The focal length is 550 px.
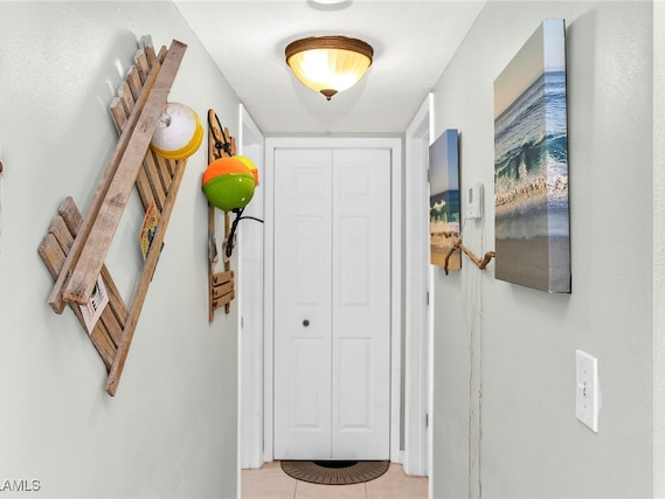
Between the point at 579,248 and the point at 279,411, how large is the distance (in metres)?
3.01

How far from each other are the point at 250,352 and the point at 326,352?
0.52 m

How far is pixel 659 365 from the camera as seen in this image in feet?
2.69

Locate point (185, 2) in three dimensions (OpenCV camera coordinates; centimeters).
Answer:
(-47, -78, 173)

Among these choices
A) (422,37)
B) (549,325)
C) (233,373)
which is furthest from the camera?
(233,373)

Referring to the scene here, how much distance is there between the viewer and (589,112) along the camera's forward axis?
1.04 metres

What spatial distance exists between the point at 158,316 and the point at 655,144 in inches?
53.5

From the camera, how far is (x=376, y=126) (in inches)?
137

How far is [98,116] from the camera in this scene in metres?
1.25

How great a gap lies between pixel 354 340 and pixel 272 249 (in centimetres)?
83

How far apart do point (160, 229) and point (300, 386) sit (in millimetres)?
2402

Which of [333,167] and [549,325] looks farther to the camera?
[333,167]

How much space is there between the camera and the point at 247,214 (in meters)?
3.51

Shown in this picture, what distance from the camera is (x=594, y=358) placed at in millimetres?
1009

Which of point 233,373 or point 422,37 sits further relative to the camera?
point 233,373

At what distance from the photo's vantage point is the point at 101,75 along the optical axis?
126cm

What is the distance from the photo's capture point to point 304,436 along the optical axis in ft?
12.3

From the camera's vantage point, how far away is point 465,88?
2.02 m

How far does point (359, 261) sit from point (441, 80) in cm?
152

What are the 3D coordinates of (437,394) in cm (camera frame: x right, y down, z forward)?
(49, 68, 256)

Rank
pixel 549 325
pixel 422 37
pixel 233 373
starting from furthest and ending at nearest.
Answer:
pixel 233 373
pixel 422 37
pixel 549 325

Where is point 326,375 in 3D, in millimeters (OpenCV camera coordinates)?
(-40, 862, 3732)

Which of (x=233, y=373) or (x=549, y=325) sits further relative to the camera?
(x=233, y=373)
